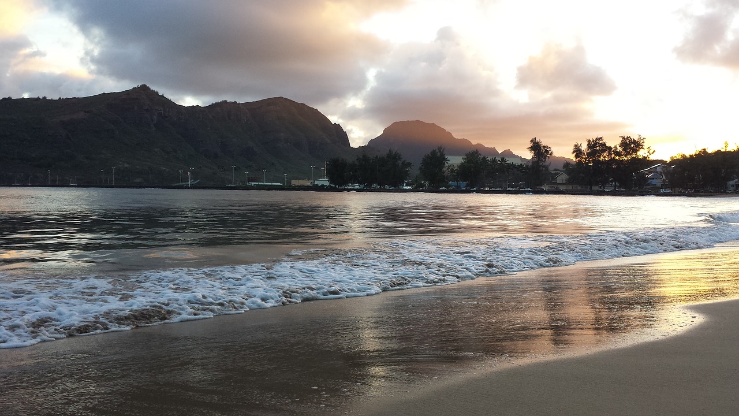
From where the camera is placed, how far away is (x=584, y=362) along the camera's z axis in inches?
192

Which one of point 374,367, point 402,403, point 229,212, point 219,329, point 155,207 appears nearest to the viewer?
point 402,403

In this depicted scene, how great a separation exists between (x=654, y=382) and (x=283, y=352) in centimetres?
352

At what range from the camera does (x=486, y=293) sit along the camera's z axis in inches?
347

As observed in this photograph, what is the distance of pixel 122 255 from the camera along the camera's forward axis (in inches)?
531

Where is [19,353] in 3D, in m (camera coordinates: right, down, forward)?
(-3.75, 1.56, 5.33)

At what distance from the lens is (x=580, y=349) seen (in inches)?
209

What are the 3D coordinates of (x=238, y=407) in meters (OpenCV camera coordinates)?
(-1.01, 1.54, 3.83)

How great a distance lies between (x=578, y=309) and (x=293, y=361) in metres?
4.54

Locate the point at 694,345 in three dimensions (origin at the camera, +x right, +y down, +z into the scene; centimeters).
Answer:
(356, 150, 543)

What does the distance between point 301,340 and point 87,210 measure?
4020cm

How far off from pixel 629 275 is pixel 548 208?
4333cm

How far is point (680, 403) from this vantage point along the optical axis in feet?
12.7

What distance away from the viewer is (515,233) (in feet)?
67.8

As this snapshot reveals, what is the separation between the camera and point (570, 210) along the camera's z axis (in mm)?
47656

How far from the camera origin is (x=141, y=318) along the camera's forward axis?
684 centimetres

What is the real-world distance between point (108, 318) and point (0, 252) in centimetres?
974

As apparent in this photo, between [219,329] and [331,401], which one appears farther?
[219,329]

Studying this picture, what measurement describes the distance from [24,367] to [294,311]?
3497 mm

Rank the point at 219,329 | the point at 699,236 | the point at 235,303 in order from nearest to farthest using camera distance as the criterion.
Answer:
the point at 219,329 → the point at 235,303 → the point at 699,236

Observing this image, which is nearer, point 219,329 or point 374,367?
point 374,367

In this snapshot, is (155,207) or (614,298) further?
(155,207)

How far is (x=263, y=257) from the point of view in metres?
12.9
